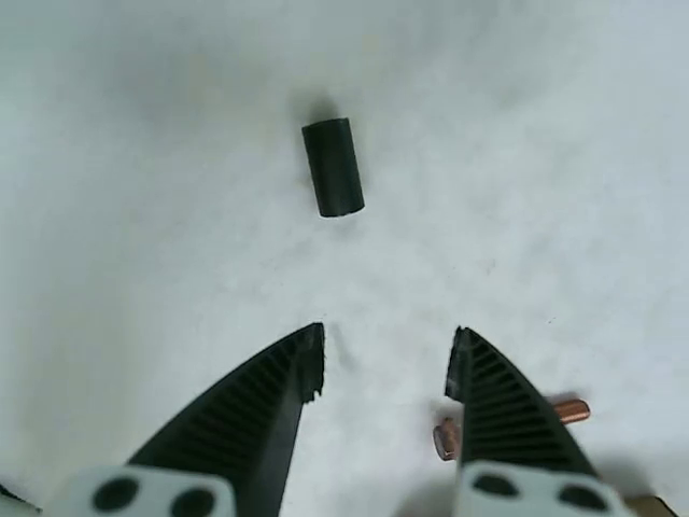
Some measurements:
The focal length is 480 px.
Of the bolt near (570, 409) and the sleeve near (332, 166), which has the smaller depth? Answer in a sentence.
Looking at the bolt near (570, 409) and the sleeve near (332, 166), what sits nearer the lens is the sleeve.
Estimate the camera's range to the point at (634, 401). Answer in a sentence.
As far as I can tell, the point at (634, 401) is 24 centimeters from the camera.
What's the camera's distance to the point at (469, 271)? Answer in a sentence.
The distance between the lens and the point at (469, 271) is 21 centimeters.
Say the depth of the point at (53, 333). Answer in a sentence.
The distance from the camera to the point at (53, 333) is 19 centimeters.
